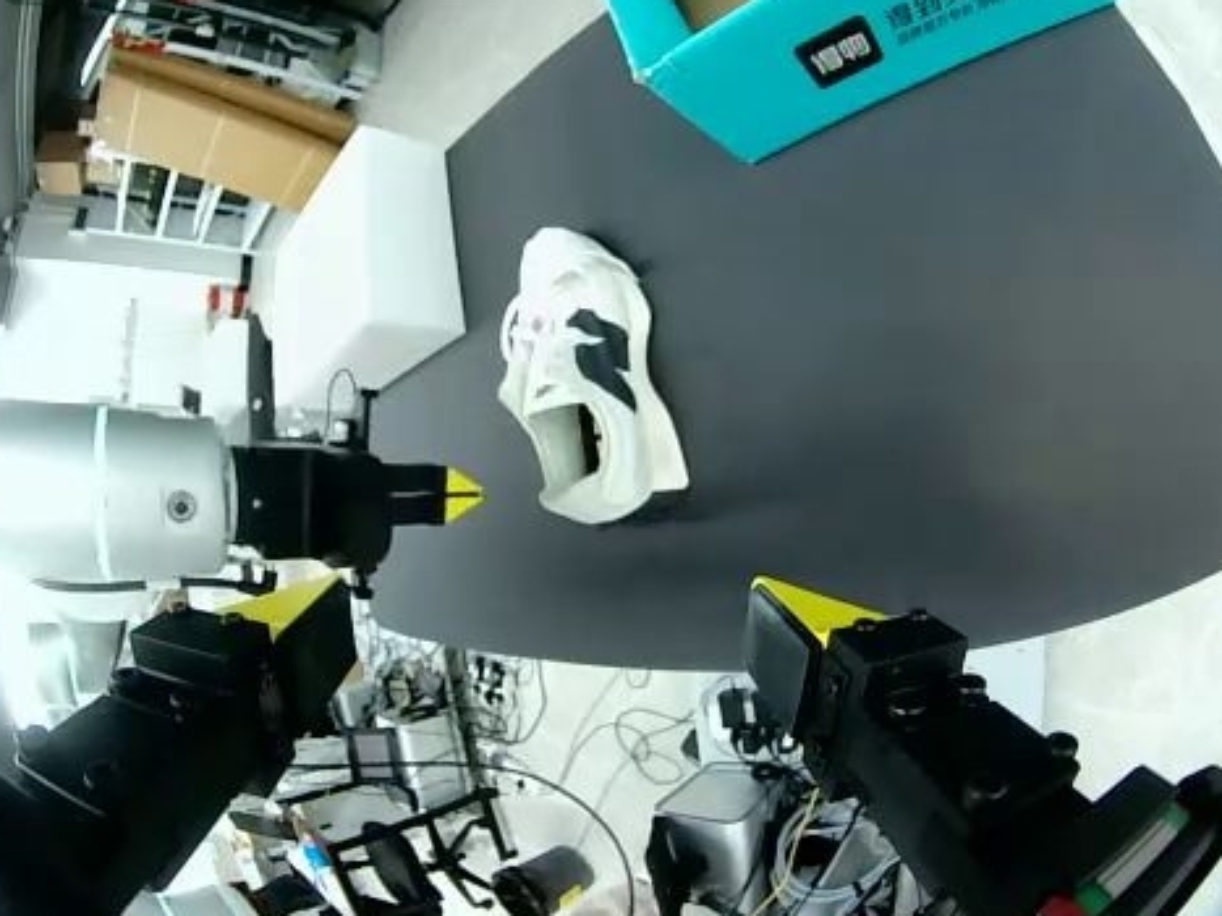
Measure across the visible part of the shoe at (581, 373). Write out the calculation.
Physical size ≈ 13.1 cm
Endpoints: (498, 393), (646, 359)
Size in the image = sqrt((646 - 498)^2 + (393 - 359)^2) = 152 px
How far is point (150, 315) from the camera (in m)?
3.787
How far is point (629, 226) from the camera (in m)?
0.518
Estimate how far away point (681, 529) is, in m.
0.460
